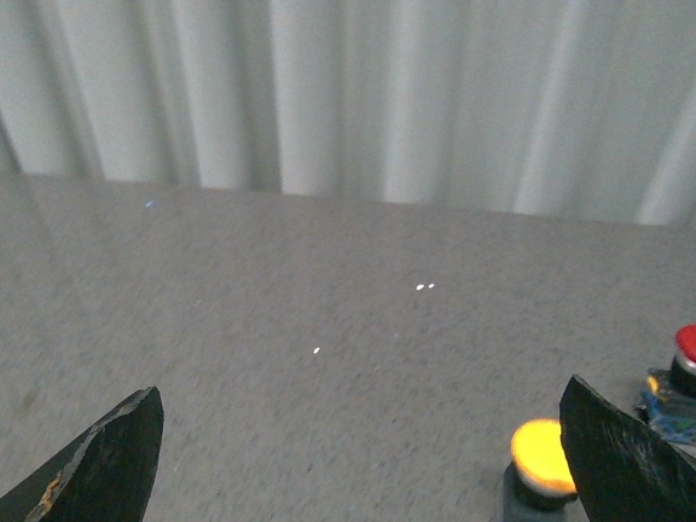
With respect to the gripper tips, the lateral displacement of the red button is 0.217 meters to the right.
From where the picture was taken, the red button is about 0.286 meters away.
